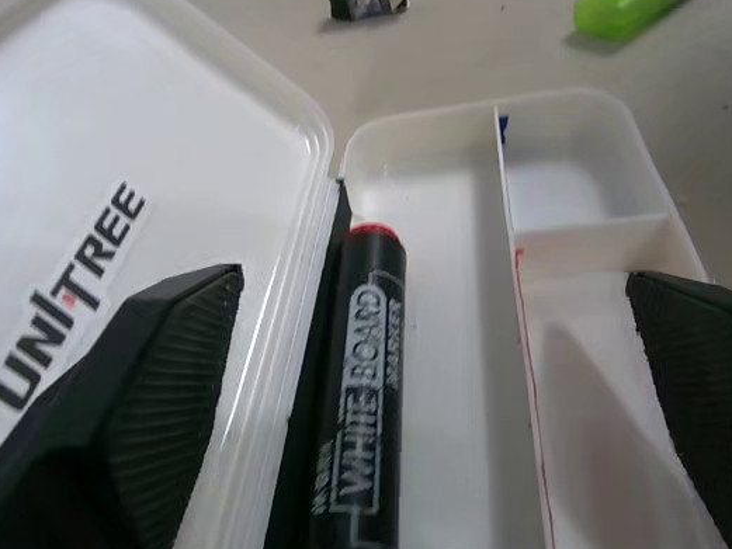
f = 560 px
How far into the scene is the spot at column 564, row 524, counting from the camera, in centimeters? 9.4
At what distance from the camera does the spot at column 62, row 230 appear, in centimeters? 10.0
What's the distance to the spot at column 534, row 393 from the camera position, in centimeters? 10.8
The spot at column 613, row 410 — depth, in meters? 0.105
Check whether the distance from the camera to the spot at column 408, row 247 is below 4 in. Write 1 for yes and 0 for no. 0
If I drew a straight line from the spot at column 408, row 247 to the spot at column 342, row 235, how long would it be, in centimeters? 2.0
